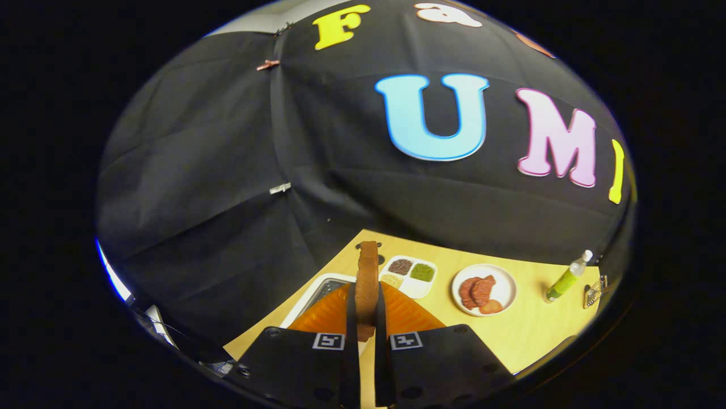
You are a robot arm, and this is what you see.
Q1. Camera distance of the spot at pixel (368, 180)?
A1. 69.4 cm or so.

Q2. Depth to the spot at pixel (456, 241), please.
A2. Roughly 63.3 cm from the viewpoint.

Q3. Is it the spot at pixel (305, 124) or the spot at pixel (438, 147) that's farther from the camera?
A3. The spot at pixel (305, 124) is more distant.

